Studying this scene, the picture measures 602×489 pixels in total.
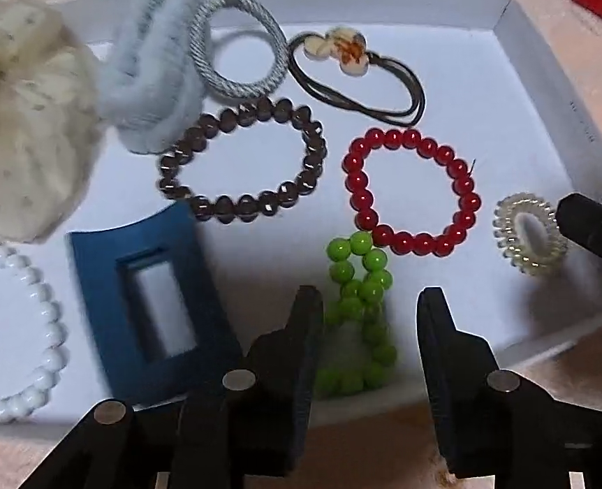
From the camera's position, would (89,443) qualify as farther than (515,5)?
No

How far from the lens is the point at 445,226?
18.7 centimetres

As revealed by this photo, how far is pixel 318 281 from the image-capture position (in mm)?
173

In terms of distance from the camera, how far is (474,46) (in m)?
0.237

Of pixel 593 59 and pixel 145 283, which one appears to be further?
pixel 593 59

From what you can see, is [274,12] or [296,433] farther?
[274,12]

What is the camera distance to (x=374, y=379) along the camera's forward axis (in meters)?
0.156

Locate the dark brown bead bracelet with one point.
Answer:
(244, 158)

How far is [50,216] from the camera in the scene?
0.536ft

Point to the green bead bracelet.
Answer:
(362,323)

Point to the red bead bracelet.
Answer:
(411,193)

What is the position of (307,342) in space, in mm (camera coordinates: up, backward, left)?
(-23, -99, -1)

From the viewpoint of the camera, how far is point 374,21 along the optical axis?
0.759 feet

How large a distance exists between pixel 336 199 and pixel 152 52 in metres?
0.103

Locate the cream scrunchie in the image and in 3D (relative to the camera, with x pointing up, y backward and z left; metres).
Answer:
(3, 113), at (0.051, -0.149, 0.133)

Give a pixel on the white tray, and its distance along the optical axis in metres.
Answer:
[540,71], 0.215 metres

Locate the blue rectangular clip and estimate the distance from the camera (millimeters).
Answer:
(156,309), 164 millimeters

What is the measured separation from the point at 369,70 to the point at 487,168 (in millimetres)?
83

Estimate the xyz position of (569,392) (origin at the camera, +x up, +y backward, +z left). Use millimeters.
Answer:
(-72, -162, -120)

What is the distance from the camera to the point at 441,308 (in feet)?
0.338

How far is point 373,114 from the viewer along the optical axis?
0.204m

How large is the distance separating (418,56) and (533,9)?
5.02 inches

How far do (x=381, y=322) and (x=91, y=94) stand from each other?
0.157 m
